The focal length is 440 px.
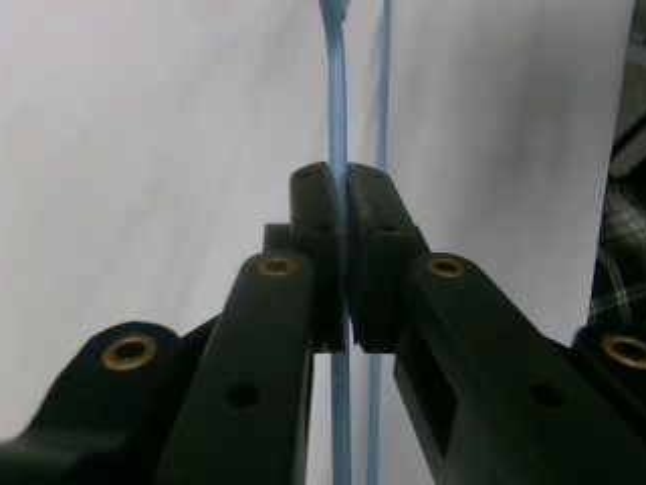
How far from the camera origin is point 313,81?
0.282 metres

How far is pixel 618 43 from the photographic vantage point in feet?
1.048

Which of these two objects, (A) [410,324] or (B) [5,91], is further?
(B) [5,91]

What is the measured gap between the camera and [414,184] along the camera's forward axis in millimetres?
265

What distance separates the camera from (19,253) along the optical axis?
0.741 ft

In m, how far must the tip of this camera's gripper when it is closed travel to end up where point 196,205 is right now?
0.157

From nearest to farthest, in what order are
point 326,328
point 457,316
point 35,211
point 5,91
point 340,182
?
point 457,316 < point 326,328 < point 340,182 < point 35,211 < point 5,91

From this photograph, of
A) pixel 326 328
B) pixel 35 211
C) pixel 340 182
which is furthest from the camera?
pixel 35 211

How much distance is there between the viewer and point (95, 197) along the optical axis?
0.240m

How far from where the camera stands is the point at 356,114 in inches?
10.91

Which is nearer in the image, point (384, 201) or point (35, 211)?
point (384, 201)

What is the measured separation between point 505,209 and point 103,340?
0.250 m

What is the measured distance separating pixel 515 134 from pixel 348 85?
0.113 meters

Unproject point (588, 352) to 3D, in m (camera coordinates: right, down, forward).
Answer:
(0.039, 0.016, 0.065)

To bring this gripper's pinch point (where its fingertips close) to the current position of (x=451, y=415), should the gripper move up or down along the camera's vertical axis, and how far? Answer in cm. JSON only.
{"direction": "down", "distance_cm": 3.3}

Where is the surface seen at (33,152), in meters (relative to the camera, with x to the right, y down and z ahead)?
(-0.166, -0.052, 0.245)

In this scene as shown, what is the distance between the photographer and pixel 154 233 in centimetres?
23.8

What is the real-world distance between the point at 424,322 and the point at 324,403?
0.161 metres

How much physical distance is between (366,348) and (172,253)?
0.170m

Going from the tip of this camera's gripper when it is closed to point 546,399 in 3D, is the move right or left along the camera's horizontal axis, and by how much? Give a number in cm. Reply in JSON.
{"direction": "right", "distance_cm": 2.7}

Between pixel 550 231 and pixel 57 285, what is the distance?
10.96 inches

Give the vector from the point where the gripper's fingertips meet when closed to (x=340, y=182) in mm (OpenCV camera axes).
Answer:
(3, -11, 7)

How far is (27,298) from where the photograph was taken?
8.63 inches

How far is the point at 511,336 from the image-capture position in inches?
2.54

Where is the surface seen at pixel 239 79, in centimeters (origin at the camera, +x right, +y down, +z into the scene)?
(-5.3, -10.3, 27.6)
